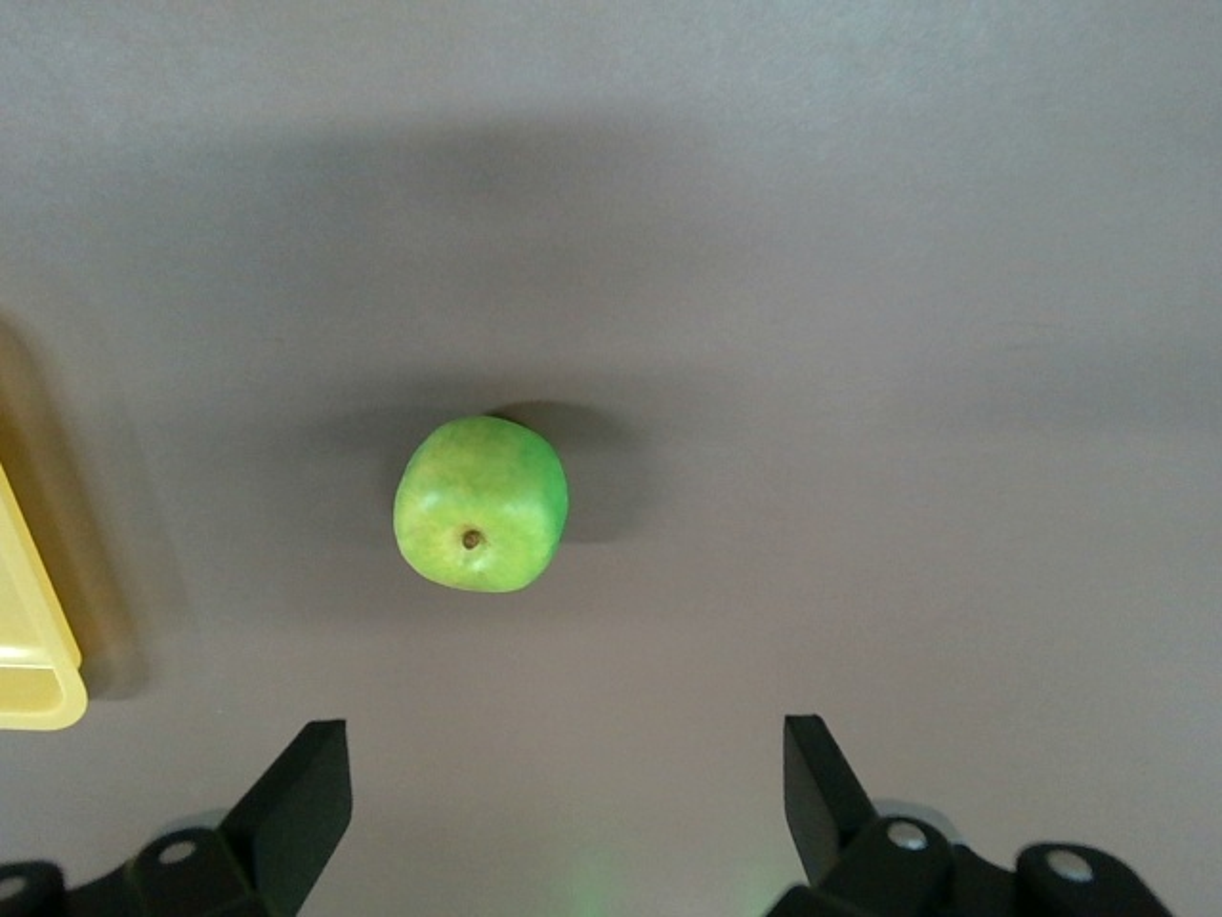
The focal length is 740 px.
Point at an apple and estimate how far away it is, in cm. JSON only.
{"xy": [482, 505], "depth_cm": 31.2}
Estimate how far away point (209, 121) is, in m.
0.315
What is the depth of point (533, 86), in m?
0.301
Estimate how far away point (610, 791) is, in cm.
48.8
